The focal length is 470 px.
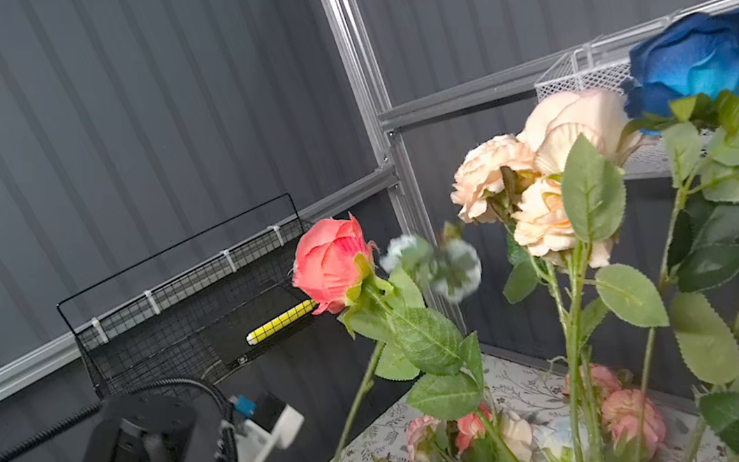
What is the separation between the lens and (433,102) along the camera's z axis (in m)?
0.78

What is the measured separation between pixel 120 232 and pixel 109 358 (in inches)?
6.58

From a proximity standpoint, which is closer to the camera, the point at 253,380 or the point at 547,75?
the point at 547,75

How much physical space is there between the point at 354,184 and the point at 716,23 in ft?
2.23

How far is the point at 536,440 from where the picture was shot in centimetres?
61.3

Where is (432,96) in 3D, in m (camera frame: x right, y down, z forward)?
(0.105, -0.208, 0.790)

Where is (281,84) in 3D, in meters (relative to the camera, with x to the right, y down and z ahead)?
(-0.148, -0.231, 0.821)

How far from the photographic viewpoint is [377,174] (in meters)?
0.91

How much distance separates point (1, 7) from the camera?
0.62m

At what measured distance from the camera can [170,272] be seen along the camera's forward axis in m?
0.72

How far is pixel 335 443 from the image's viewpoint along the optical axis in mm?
878

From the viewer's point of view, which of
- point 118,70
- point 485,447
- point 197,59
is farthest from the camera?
point 197,59

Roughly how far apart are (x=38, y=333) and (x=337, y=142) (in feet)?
1.74

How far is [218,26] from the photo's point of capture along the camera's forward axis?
76.6 cm

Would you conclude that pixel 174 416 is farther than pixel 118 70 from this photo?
No

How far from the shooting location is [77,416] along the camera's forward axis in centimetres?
65.3

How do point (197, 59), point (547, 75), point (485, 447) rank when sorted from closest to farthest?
1. point (547, 75)
2. point (485, 447)
3. point (197, 59)

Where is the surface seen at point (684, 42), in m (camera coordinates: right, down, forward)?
(0.165, -0.092, 0.244)

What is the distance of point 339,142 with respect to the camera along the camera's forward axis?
88.1 centimetres

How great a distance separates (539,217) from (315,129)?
1.937 feet

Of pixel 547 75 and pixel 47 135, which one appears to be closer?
pixel 547 75

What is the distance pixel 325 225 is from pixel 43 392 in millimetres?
533

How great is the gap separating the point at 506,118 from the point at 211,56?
46.4 cm
